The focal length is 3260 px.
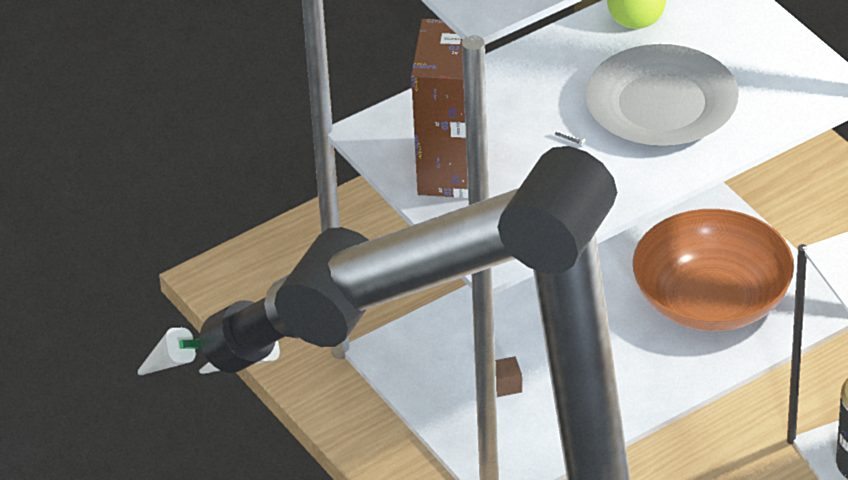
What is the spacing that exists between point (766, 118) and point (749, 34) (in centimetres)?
13.2

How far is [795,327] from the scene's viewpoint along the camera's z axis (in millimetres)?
3309

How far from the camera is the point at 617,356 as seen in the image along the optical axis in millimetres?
3520

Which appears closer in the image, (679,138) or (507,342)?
(679,138)

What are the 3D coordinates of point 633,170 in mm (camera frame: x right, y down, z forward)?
(210, -70, 3262)

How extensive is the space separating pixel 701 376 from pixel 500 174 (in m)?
0.382

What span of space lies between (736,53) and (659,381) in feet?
1.209

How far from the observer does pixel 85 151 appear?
16.599 ft

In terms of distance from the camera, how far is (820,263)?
3.219m

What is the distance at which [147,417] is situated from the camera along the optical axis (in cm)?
464.7

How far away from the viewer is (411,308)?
141.60 inches

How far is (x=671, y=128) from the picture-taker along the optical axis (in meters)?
3.299

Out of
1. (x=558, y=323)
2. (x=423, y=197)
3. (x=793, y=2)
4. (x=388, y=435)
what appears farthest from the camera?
(x=793, y=2)

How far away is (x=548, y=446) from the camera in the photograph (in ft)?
11.250

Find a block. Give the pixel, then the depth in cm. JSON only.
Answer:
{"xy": [508, 377], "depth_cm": 346.5}

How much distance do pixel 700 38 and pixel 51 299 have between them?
167.9cm

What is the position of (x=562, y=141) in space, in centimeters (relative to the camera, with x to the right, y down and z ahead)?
(14.0, -10.0, 329.7)

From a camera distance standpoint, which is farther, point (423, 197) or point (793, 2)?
point (793, 2)

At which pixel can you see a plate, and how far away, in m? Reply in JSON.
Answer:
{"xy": [662, 94], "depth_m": 3.337}
